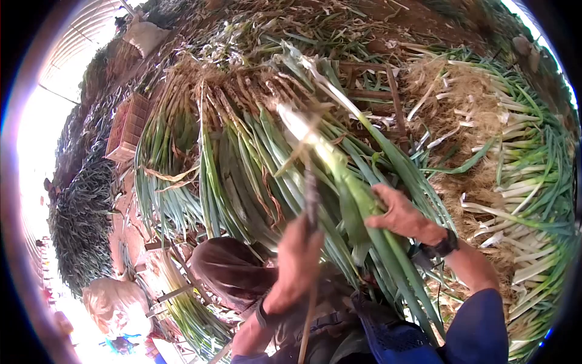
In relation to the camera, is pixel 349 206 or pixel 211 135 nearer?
pixel 349 206

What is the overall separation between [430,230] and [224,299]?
513 mm

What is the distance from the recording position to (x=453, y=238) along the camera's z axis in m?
0.25

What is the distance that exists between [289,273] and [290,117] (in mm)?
418

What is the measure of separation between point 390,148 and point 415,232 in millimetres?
294

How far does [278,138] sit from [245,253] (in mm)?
377

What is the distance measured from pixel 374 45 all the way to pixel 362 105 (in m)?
0.63

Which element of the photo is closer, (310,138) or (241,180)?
(310,138)

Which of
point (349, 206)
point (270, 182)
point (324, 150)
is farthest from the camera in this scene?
point (270, 182)

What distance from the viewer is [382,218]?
29.9 cm

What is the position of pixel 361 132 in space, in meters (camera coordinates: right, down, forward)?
(0.308, -0.282, 0.946)

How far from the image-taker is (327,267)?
1.685 feet

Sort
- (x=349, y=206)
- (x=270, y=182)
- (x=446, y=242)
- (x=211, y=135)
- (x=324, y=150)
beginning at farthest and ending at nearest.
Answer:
1. (x=211, y=135)
2. (x=270, y=182)
3. (x=324, y=150)
4. (x=349, y=206)
5. (x=446, y=242)

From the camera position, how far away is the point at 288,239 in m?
0.30

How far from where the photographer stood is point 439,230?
0.863 ft

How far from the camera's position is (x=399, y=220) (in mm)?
284

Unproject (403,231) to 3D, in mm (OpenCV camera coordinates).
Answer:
(172, 81, 284)

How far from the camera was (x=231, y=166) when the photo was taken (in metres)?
0.61

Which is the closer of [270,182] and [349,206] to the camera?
[349,206]

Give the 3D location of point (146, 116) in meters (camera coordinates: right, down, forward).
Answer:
(-1.471, -0.639, 1.179)

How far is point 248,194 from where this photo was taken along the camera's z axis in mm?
590

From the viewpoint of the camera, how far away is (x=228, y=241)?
51.7 centimetres

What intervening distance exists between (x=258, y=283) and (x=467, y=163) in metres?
0.96
